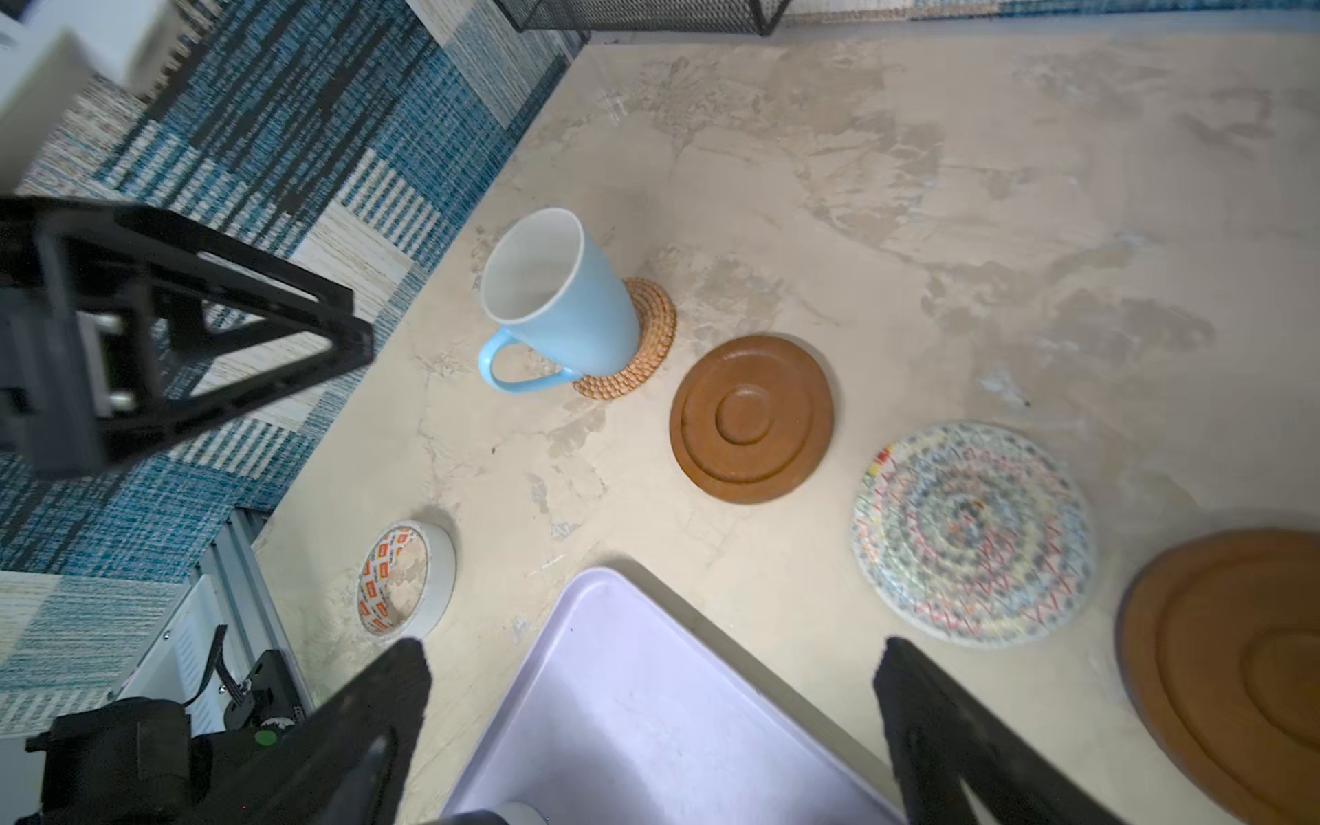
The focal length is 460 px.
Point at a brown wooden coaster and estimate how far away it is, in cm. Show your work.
Location: (753, 405)
Edges: (692, 479), (813, 359)
Size in pixels = √((813 − 692)² + (479 − 359)²) = 170 px
Physical size ≈ 10.9 cm
Depth = focal length × physical size / size in pixels = 460 × 10.9 / 170 = 29.5 cm
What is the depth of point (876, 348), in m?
0.30
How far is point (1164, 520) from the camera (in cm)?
21.3
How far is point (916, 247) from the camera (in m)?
0.31
